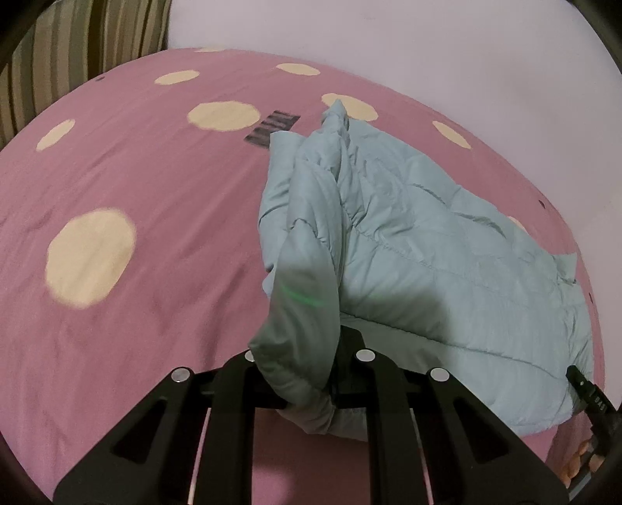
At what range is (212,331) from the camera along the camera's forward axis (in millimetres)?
138

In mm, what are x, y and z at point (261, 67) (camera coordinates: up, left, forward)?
(450, 121, 452)

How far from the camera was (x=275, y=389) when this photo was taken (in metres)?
0.069

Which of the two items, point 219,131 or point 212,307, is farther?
point 219,131

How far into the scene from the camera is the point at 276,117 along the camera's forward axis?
306 millimetres

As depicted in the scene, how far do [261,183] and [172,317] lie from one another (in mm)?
146

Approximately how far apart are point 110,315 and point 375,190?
0.232 m

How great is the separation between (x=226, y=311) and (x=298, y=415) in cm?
8.8

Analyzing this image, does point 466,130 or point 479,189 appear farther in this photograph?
point 466,130

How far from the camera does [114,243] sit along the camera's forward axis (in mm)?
148

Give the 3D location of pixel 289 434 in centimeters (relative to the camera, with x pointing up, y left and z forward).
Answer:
(-10.7, 1.3, 11.3)

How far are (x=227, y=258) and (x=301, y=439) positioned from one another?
0.133 meters

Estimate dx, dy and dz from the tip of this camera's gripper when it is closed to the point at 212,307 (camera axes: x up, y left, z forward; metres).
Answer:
(-0.002, 0.064, 0.016)

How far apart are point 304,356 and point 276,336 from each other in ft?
0.038

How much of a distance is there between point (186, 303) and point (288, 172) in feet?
0.405

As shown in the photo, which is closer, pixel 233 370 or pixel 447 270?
pixel 233 370

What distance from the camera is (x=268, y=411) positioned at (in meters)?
0.119

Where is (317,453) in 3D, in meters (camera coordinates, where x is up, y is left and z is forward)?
(-0.121, -0.004, 0.108)

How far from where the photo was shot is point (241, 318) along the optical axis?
150 millimetres

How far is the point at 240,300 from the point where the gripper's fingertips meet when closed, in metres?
0.054

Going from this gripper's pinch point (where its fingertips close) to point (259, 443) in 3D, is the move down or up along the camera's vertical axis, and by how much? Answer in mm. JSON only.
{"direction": "down", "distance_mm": 76}

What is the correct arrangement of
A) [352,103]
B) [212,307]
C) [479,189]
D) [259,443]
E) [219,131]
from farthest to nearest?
1. [352,103]
2. [479,189]
3. [219,131]
4. [212,307]
5. [259,443]

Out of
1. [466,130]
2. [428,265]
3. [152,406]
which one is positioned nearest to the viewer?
[152,406]

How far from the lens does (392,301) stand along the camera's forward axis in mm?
145

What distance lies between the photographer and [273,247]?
0.144 metres

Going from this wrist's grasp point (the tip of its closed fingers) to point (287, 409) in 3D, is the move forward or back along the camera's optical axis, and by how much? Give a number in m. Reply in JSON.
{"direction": "back", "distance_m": 0.056}

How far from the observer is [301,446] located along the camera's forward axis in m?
0.109
